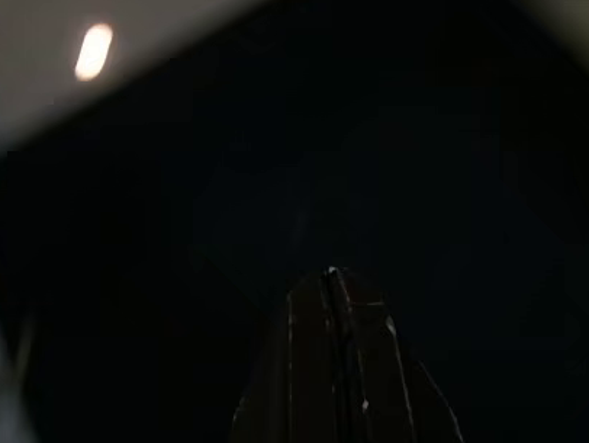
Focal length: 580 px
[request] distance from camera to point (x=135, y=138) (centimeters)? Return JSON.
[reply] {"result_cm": 88.5}
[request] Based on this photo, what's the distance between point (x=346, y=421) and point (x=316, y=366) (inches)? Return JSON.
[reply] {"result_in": 0.4}
